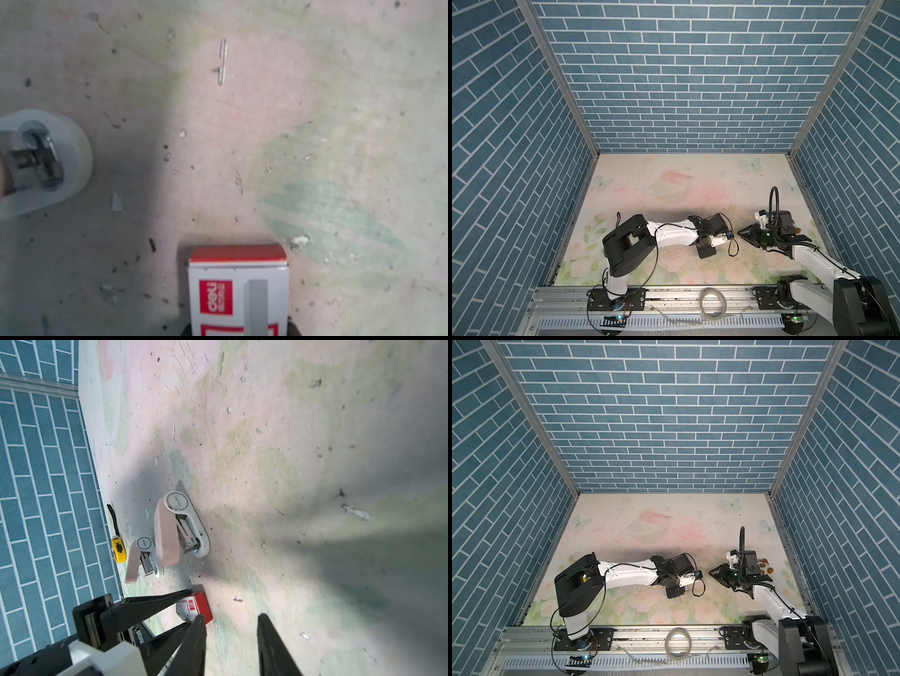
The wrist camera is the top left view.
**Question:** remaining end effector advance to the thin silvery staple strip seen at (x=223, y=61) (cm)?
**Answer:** 2.8 centimeters

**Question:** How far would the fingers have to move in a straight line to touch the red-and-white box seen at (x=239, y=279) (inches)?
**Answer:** 1.1 inches

